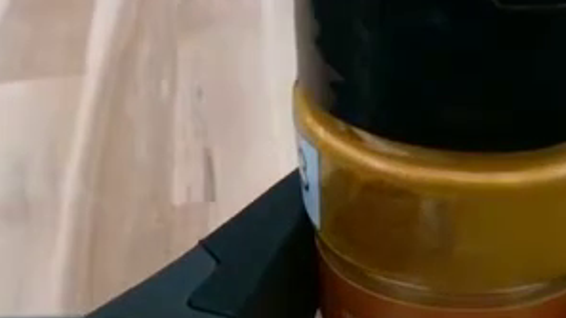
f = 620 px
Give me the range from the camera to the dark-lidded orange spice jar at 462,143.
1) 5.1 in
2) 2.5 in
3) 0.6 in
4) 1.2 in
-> 2
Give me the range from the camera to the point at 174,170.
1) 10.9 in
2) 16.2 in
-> 1
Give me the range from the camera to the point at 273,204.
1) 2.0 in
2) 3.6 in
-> 2
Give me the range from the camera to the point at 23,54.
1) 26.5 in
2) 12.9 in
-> 2
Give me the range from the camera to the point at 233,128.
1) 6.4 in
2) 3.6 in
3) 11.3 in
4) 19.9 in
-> 3
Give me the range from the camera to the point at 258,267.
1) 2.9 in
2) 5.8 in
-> 1
